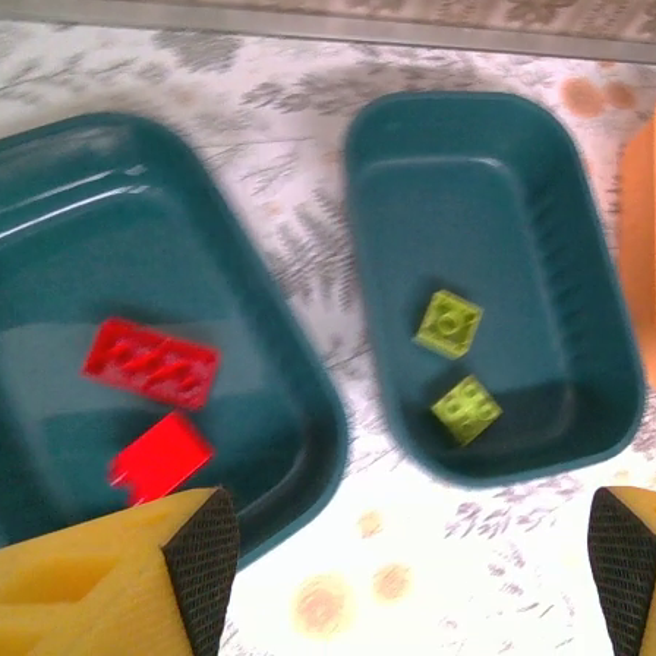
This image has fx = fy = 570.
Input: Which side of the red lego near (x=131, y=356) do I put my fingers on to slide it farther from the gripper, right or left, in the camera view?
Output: right
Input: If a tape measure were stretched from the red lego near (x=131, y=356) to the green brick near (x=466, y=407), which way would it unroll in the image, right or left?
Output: right
